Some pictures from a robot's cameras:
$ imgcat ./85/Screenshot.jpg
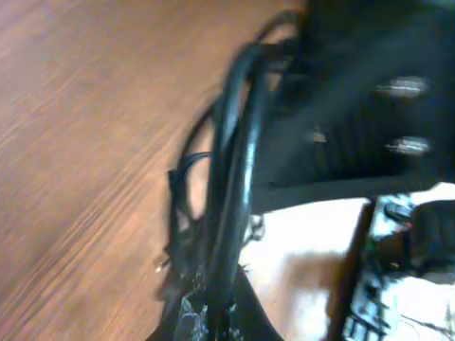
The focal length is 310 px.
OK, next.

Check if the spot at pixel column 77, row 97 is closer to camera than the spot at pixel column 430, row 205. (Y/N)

N

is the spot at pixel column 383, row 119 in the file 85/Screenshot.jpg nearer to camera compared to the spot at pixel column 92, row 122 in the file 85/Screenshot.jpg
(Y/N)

Y

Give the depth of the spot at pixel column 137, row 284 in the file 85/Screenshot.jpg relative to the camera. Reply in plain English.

Seen from the camera, the spot at pixel column 137, row 284 in the file 85/Screenshot.jpg lies at a depth of 36.3 cm.

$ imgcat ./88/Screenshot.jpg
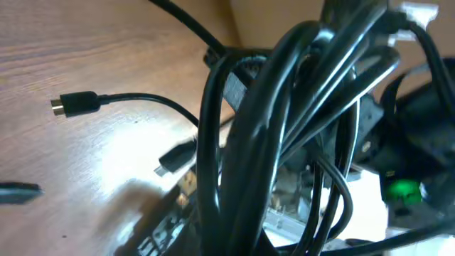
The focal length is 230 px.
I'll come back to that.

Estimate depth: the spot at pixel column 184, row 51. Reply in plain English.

Along the camera's viewing axis, the spot at pixel column 184, row 51 is 57.6 cm out.

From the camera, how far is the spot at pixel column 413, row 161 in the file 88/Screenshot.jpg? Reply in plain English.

The spot at pixel column 413, row 161 in the file 88/Screenshot.jpg lies at roughly 19.9 cm from the camera.

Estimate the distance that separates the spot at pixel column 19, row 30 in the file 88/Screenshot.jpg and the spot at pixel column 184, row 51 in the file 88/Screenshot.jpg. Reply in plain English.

Going straight from the spot at pixel column 19, row 30 in the file 88/Screenshot.jpg to the spot at pixel column 184, row 51 in the file 88/Screenshot.jpg covers 32.7 cm.

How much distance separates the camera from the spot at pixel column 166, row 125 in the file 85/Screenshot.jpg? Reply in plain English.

The spot at pixel column 166, row 125 in the file 85/Screenshot.jpg is at a depth of 46.3 cm.

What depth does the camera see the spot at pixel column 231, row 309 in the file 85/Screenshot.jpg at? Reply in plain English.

The distance between the lens and the spot at pixel column 231, row 309 in the file 85/Screenshot.jpg is 6.7 cm.

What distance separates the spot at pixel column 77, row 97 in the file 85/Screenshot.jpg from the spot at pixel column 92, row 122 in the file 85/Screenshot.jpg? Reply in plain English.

Straight-line distance, the spot at pixel column 77, row 97 in the file 85/Screenshot.jpg to the spot at pixel column 92, row 122 in the file 85/Screenshot.jpg: 4.6 cm.

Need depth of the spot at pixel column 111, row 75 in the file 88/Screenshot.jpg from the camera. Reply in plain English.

Judging by eye, the spot at pixel column 111, row 75 in the file 88/Screenshot.jpg is 40.8 cm from the camera.

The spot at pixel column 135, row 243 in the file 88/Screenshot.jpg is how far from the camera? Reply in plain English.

From the lens, the spot at pixel column 135, row 243 in the file 88/Screenshot.jpg is about 42.2 cm away.

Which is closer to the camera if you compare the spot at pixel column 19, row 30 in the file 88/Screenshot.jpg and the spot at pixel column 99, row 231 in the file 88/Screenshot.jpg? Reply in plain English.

Measured from the camera, the closer of the spot at pixel column 19, row 30 in the file 88/Screenshot.jpg and the spot at pixel column 99, row 231 in the file 88/Screenshot.jpg is the spot at pixel column 19, row 30 in the file 88/Screenshot.jpg.

